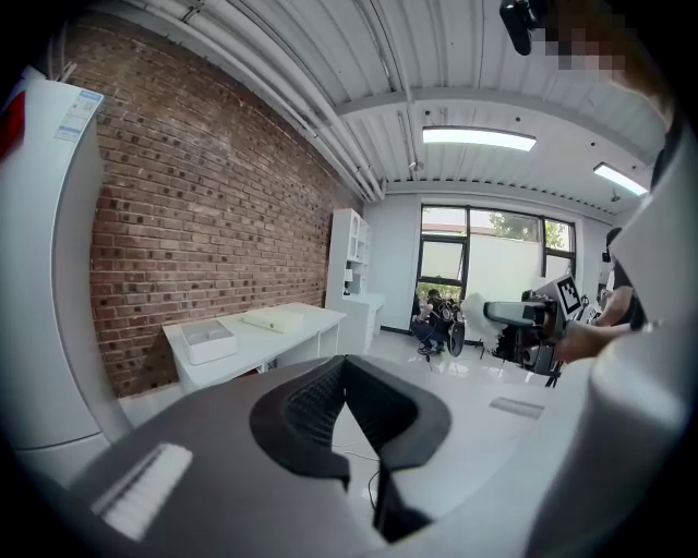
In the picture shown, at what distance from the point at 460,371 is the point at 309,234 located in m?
2.572

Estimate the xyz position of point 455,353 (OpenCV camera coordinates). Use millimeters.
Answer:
(1511, 1053, 1886)

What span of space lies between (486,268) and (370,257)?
2.405 metres

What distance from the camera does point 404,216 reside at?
304.0 cm

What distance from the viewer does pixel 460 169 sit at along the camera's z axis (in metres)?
2.070

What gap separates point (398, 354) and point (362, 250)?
1.697 m

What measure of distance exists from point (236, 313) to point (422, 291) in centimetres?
320.3

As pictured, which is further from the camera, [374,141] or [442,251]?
[442,251]

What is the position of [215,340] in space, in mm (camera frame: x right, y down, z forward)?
(-511, 254, 532)

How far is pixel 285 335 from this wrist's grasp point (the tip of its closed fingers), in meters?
0.921

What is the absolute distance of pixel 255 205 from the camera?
1.145 meters

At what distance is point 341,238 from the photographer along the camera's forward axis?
2.072 m

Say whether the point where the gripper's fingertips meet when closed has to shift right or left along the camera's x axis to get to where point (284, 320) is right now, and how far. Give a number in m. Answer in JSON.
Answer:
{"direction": "left", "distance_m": 0.372}

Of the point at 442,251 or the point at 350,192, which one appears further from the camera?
the point at 442,251

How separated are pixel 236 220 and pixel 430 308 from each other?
2457 mm

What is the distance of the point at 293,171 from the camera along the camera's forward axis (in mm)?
1449

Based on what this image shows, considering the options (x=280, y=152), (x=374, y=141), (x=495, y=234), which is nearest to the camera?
(x=280, y=152)

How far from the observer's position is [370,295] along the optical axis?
8.775ft

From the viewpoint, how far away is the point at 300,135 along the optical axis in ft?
4.631

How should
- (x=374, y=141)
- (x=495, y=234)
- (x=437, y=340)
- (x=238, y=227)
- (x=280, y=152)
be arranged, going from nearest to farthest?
1. (x=238, y=227)
2. (x=280, y=152)
3. (x=374, y=141)
4. (x=437, y=340)
5. (x=495, y=234)

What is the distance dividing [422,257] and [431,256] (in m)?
0.182

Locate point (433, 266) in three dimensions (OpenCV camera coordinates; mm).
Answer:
(1819, -212, 3131)

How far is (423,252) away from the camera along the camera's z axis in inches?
125.63

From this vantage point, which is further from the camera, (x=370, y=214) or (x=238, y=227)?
(x=370, y=214)

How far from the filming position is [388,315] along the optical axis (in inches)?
122.89

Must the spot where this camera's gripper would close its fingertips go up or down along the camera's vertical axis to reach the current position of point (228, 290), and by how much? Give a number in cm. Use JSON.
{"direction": "down", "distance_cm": 4.4}

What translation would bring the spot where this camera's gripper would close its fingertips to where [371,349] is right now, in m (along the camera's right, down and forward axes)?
(0.392, 1.034, 2.219)
